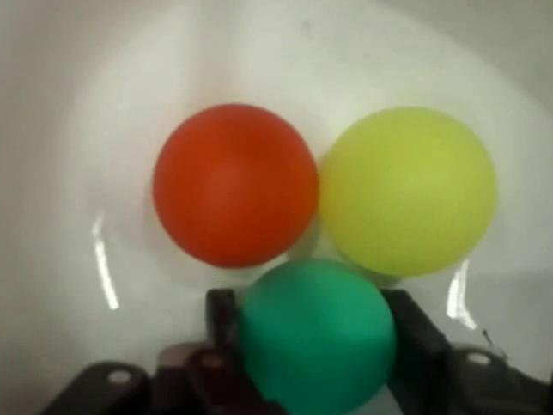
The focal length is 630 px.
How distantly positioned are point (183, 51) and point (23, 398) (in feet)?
0.310

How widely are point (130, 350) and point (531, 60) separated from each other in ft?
0.410

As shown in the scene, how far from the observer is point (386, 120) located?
0.153m

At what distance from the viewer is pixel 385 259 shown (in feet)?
0.489

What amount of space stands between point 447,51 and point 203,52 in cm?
6.0

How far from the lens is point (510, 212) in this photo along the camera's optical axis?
0.173m

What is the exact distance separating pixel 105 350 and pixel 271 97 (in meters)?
0.082

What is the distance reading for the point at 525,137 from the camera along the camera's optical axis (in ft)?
0.547

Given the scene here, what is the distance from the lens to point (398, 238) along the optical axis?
14.6cm

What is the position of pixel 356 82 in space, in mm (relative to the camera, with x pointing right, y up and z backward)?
(20, 32, -168)

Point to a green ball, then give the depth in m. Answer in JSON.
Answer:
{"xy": [318, 341], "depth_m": 0.142}

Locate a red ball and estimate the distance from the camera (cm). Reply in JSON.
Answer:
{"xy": [236, 186], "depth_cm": 14.5}

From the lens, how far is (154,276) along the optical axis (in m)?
0.174

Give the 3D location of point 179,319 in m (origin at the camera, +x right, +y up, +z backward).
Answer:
(-0.027, -0.032, -0.176)

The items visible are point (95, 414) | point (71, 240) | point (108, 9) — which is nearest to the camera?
point (95, 414)

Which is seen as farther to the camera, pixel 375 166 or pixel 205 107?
pixel 205 107

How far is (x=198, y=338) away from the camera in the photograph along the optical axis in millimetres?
177

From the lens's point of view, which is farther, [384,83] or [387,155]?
[384,83]

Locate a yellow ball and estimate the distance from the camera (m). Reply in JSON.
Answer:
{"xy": [409, 192], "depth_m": 0.144}

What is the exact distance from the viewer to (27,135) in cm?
14.5
